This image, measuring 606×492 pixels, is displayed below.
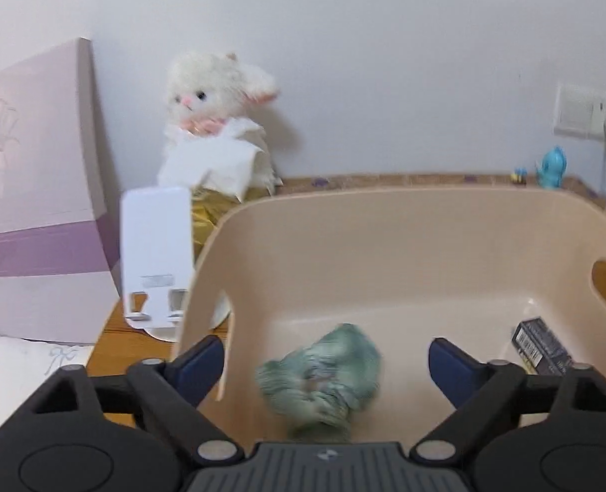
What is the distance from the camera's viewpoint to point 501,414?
0.068 metres

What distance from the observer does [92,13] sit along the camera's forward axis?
446mm

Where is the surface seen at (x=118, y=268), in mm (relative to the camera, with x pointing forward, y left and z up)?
(609, 332, -39)

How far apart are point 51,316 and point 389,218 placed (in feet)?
2.271

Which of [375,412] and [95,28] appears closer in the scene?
[375,412]

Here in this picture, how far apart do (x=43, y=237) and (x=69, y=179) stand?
132 mm

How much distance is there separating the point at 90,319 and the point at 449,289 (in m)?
0.629

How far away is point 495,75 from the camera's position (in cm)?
50.4

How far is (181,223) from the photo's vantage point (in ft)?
0.981

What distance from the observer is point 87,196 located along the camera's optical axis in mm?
522

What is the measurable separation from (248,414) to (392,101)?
0.492 m

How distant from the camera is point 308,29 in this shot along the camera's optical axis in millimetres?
483

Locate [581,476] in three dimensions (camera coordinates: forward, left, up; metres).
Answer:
(0.040, -0.046, -0.039)

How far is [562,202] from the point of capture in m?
0.263

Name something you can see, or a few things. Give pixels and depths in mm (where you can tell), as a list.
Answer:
- green plaid fabric scrunchie (320,384)
- beige plastic bin (427,206): 286 mm
- white plush lamb (214,126): 450 mm

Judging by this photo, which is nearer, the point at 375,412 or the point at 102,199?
the point at 375,412

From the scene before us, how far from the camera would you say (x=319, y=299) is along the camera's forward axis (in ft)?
1.054

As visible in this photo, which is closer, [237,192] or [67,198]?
[237,192]
